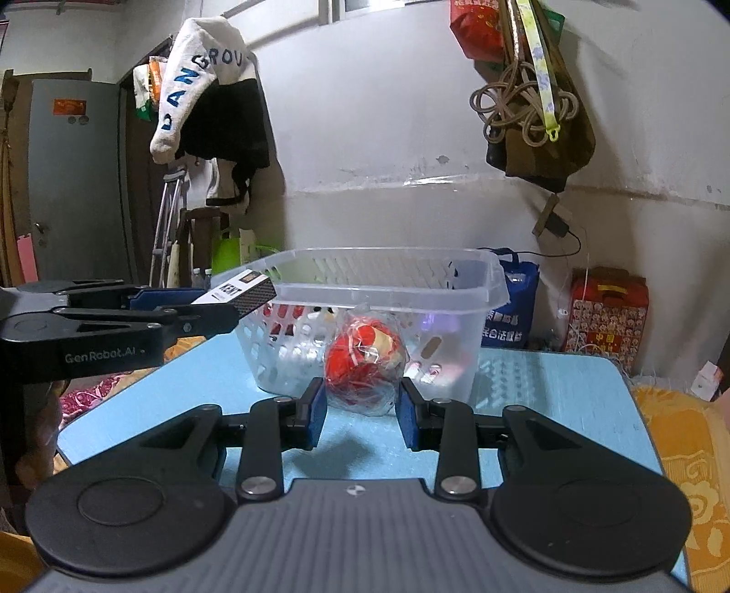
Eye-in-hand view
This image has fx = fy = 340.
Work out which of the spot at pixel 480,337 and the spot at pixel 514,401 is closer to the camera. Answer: the spot at pixel 480,337
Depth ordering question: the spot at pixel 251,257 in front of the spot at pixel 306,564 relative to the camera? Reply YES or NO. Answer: NO
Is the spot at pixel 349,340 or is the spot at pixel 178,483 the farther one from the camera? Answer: the spot at pixel 349,340
